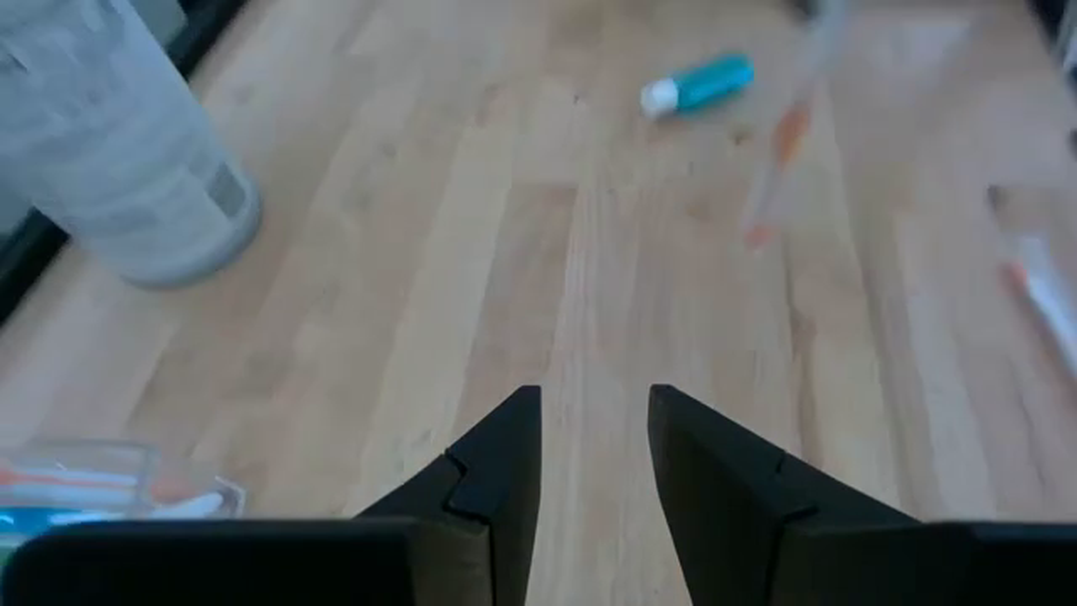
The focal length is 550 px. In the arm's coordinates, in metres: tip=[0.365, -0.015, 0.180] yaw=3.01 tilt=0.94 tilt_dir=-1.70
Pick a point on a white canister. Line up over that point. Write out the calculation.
White canister: at (118, 162)
Going straight down, the gripper lands at: (570, 559)
Offset right in the image ≈ -0.225 m
Offset up in the image ≈ 0.169 m
Image right, in the arm's axes = (cos(yaw), sin(yaw)) = (cos(3.01), sin(3.01)) = (-0.991, 0.131)
Image up, in the arm's axes = (-sin(yaw), cos(yaw)) = (-0.131, -0.991)
Move = offset right × image right + offset up × image up = -0.225 × (-0.991, 0.131) + 0.169 × (-0.131, -0.991) = (0.201, -0.197) m
Goal = tip + move = (0.365, -0.015) + (0.201, -0.197) = (0.566, -0.212) m
Length of the move = √(0.201² + (-0.197)²) = 0.281 m
Lined up already (within 0.02 m)? 0.281 ≥ 0.02, so no
